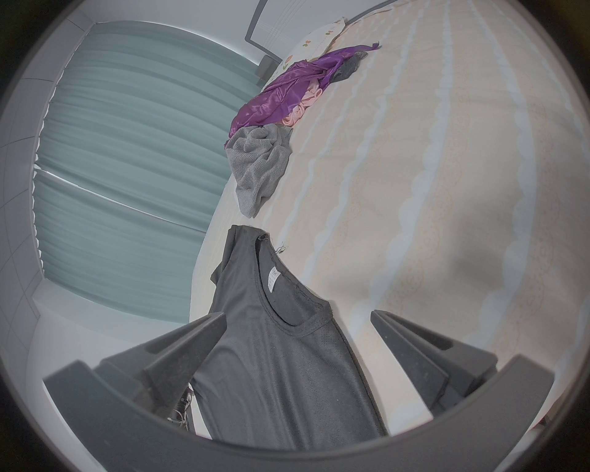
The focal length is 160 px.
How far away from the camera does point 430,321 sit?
7.4cm

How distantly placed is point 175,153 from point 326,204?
1532 mm

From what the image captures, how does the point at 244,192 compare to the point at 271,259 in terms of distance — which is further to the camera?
the point at 244,192

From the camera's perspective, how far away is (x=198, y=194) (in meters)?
1.314

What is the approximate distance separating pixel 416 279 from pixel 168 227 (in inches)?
71.90

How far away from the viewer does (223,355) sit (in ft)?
0.903

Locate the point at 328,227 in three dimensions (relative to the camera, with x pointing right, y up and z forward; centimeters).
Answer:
(3.7, 0.9, 16.9)

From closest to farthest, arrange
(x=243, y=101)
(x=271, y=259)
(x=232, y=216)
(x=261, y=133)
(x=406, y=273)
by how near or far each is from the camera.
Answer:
(x=406, y=273) → (x=271, y=259) → (x=261, y=133) → (x=232, y=216) → (x=243, y=101)

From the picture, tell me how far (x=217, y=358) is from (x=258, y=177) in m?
0.419

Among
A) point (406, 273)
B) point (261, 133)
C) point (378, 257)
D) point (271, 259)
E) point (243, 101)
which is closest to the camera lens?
point (406, 273)

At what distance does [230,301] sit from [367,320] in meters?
0.285

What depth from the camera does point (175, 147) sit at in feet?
3.434

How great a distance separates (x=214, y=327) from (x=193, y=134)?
1572 mm

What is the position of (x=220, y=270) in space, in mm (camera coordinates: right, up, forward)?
(-193, -91, 388)

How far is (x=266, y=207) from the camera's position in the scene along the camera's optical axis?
0.315m

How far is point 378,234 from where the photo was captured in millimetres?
123

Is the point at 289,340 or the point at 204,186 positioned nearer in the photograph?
the point at 289,340

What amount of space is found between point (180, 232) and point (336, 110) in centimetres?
171.5

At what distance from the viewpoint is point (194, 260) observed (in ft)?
5.308

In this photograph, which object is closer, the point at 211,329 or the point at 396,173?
the point at 211,329

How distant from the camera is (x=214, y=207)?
1.438 meters

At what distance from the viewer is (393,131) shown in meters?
0.131

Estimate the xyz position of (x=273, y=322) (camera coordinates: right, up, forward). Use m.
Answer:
(-0.028, -0.109, 0.185)
